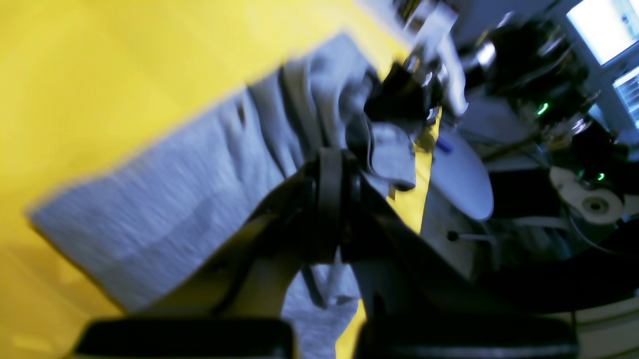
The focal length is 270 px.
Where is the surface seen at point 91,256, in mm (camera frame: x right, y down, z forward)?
(-119, 38, 137)

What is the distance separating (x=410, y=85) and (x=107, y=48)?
258mm

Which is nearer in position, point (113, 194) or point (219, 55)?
point (113, 194)

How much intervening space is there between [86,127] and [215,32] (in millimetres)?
150

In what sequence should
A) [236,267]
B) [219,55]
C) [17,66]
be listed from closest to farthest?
[236,267]
[17,66]
[219,55]

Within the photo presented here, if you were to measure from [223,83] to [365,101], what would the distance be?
0.482ft

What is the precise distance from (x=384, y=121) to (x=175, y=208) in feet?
0.754

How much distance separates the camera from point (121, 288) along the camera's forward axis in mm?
139

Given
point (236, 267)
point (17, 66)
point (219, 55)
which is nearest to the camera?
point (236, 267)

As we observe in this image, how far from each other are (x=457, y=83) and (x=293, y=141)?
173 millimetres

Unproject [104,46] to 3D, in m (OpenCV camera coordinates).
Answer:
(-0.151, -0.093, 0.183)

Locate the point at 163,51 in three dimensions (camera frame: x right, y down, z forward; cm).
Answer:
(-12.6, -10.3, 21.1)

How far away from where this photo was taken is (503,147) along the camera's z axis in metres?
1.251

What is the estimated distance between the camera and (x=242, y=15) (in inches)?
11.42

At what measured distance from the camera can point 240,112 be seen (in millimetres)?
227

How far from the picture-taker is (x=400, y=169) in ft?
0.970

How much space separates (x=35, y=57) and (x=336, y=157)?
19.2 centimetres

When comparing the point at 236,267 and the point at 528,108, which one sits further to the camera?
the point at 528,108

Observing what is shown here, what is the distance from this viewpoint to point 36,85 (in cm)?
15.0

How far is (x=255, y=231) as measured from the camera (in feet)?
0.244

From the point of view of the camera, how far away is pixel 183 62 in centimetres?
21.9

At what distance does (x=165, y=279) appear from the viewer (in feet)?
0.493

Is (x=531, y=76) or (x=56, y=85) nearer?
(x=56, y=85)
